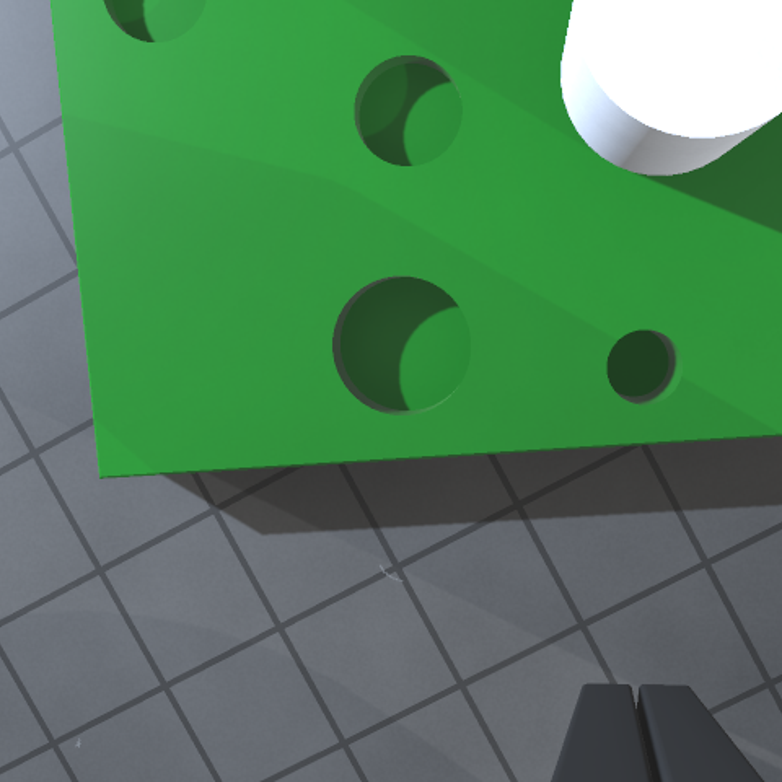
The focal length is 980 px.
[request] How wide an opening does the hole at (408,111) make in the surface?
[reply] 2.0 cm
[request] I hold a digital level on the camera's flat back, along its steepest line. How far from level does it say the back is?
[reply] 9°
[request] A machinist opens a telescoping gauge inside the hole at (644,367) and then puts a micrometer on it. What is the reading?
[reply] 1.4 cm
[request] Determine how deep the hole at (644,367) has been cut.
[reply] 1.6 cm
